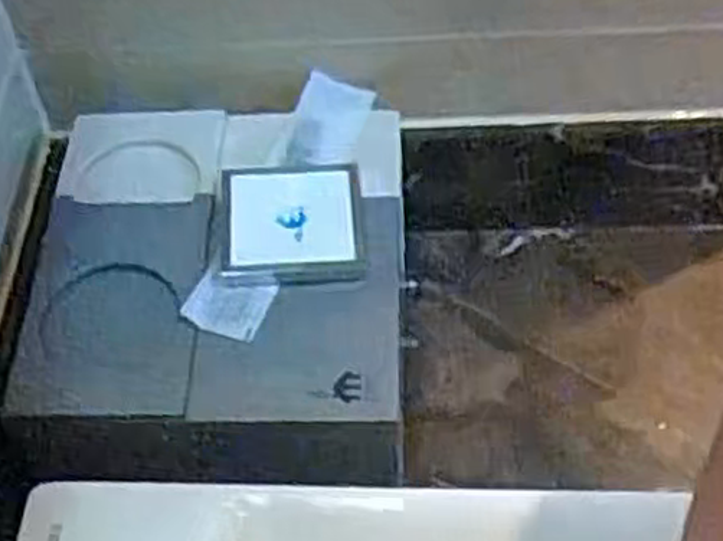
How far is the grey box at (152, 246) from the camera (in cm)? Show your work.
Endpoints: (27, 299), (401, 296)
Physical span ≈ 23.4 cm
Apparent span = √((401 − 27)² + (299 − 296)²) = 374 px
Focal length ≈ 1040 px
Distance = focal length × physical span / apparent span = 1040 × 23.4 / 374 = 65.1 cm
